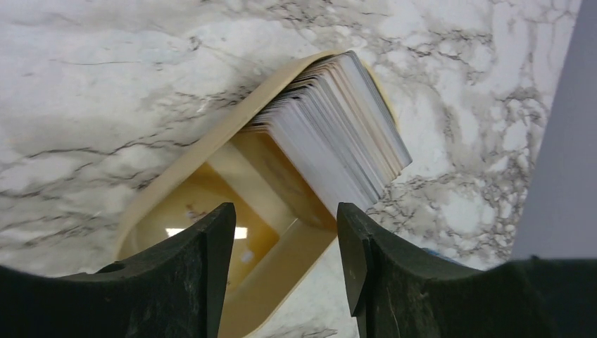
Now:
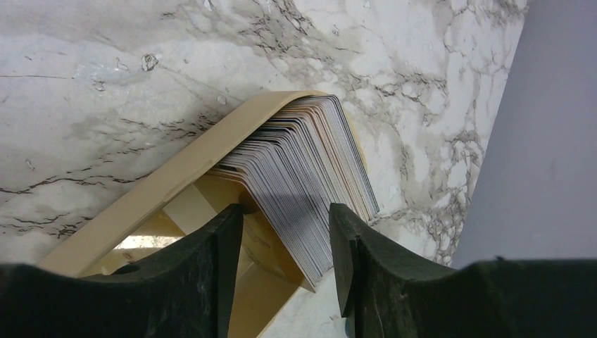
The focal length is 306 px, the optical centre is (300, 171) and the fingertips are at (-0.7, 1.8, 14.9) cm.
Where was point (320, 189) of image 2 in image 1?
[345, 138]
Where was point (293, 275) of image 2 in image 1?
[328, 223]
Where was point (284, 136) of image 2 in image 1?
[306, 92]
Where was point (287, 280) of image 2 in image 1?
[325, 229]
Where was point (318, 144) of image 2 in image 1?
[338, 95]
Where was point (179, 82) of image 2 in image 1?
[220, 58]
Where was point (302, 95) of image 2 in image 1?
[323, 55]
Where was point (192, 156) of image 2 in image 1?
[229, 119]
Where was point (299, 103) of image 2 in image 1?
[320, 63]
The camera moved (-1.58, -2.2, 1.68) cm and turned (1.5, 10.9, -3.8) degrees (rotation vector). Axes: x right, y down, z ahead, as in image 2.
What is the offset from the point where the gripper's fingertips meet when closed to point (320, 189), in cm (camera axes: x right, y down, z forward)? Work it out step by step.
Same point in image 1: (345, 138)
Lens distortion: small
With the camera's turn undone = (345, 138) rotated by (-1.5, -10.9, 3.8) degrees = (288, 147)
Disparity in y = 147 - 189 = -42 px
Pixels from centre = 147 - 171 = -24 px
Depth = (focal length * move down - pixels from centre * move ahead) / disparity = (306 * (-2.2) - (-24) * 1.68) / (-42) = (-673.2 - (-40.32)) / (-42) = -632.88 / (-42) = 15.1 cm
Right of the camera = (x - centre x) * depth / focal length = (320 - 300) * 15.1 / 306 = 1.0 cm
Down from the camera = (y - centre y) * depth / focal length = (189 - 171) * 15.1 / 306 = 0.9 cm
Offset = (right, down, depth) - fingertips = (1.0, 0.9, 15.1) - (-0.7, 1.8, 14.9) = (1.7, -0.9, 0.2) cm
Between the fingers? maybe
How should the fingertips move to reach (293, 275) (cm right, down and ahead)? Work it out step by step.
Same point in image 1: (328, 223)
Lens distortion: small
With the camera's turn undone = (328, 223) rotated by (-1.5, -10.9, 3.8) degrees = (266, 231)
Disparity in y = 231 - 275 = -44 px
Pixels from centre = 231 - 171 = 60 px
Depth = (focal length * move down - pixels from centre * move ahead) / disparity = (306 * (-2.2) - 60 * 1.68) / (-44) = (-673.2 - 100.8) / (-44) = -774 / (-44) = 17.6 cm
Right of the camera = (x - centre x) * depth / focal length = (293 - 300) * 17.6 / 306 = -0.4 cm
Down from the camera = (y - centre y) * depth / focal length = (275 - 171) * 17.6 / 306 = 6.0 cm
Offset = (right, down, depth) - fingertips = (-0.4, 6.0, 17.6) - (-0.7, 1.8, 14.9) = (0.3, 4.2, 2.7) cm
Between the fingers? no
